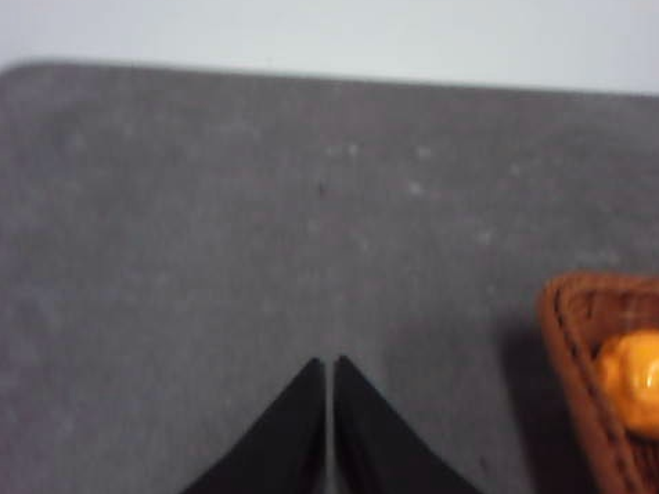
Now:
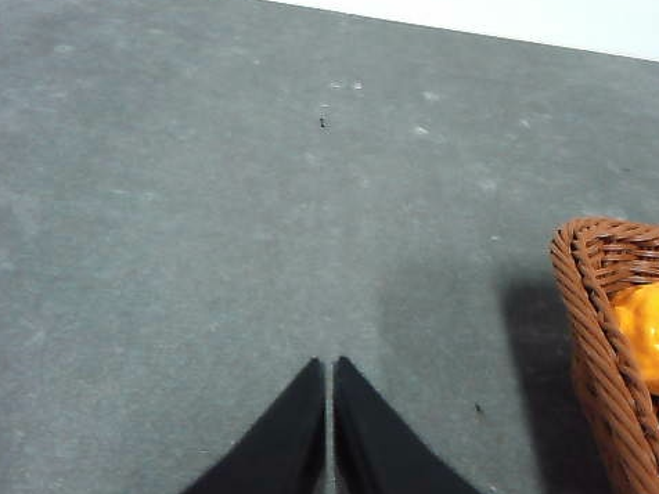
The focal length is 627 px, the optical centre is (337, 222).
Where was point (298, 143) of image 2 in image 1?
[299, 212]
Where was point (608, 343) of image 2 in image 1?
[591, 399]
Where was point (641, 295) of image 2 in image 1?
[625, 346]
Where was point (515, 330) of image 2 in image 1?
[515, 381]
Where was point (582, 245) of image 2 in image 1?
[565, 303]
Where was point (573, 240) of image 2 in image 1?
[557, 298]
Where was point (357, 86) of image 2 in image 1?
[353, 150]
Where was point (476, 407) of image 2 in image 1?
[481, 461]
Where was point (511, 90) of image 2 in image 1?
[501, 139]
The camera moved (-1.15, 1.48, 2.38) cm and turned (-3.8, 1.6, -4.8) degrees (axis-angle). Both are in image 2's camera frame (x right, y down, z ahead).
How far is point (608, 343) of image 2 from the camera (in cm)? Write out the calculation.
Same point in image 1: (591, 399)
Lens distortion: small
Without the rotation = (591, 399) rotated by (3.8, -1.6, 4.8) degrees = (553, 373)
Disparity in x = 553 - 608 = -55 px
Pixels from centre = 553 - 337 = 216 px
Depth = (focal length · move right - pixels from centre · move ahead) / disparity = (627 · (-1.15) - 216 · 2.38) / (-55) = (-721.05 - 514.08) / (-55) = -1235.13 / (-55) = 22.5 cm
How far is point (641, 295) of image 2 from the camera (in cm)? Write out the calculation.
Same point in image 1: (625, 346)
Lens distortion: small
Without the rotation = (625, 346) rotated by (3.8, -1.6, 4.8) degrees = (591, 324)
Disparity in x = 591 - 641 = -50 px
Pixels from centre = 591 - 337 = 254 px
Depth = (focal length · move right - pixels from centre · move ahead) / disparity = (627 · (-1.15) - 254 · 2.38) / (-50) = (-721.05 - 604.52) / (-50) = -1325.57 / (-50) = 26.5 cm
